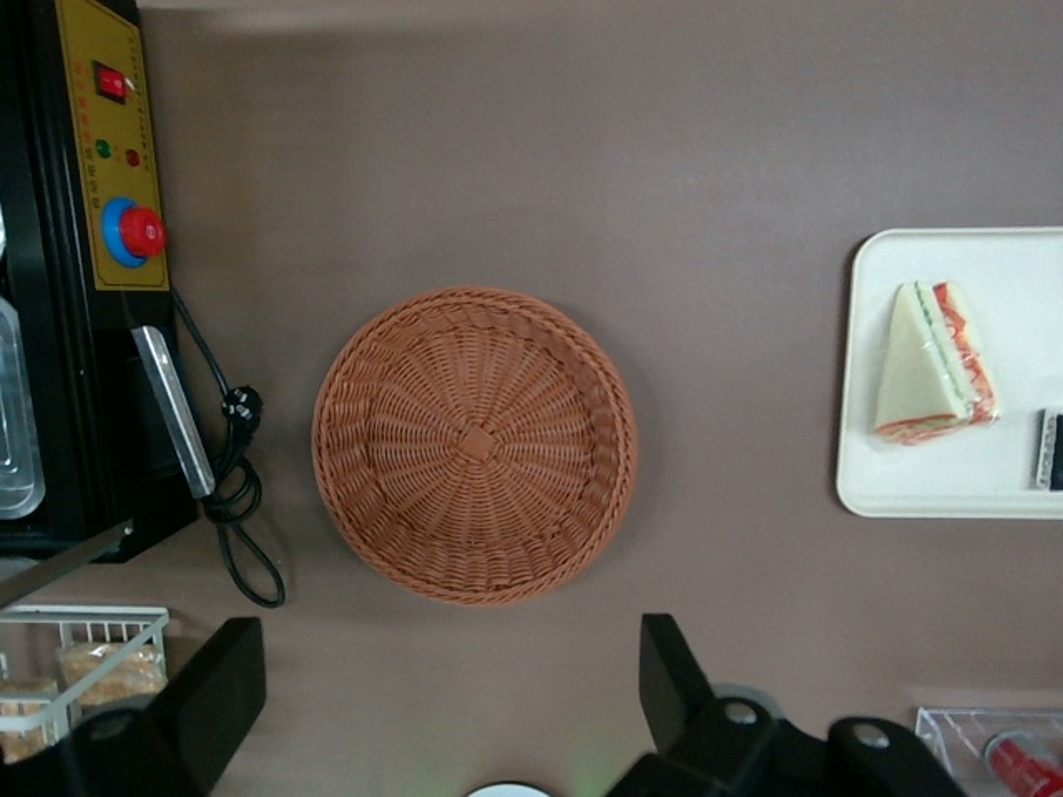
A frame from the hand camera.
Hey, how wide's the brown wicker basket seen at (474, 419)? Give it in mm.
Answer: 291 mm
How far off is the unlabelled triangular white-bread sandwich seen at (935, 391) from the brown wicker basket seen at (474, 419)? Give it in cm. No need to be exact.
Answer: 41 cm
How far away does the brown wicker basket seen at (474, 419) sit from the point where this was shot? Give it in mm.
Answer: 620 mm
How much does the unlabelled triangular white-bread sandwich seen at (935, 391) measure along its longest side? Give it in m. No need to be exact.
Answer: 0.13 m
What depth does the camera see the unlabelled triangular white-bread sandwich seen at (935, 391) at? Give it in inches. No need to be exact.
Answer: 21 in
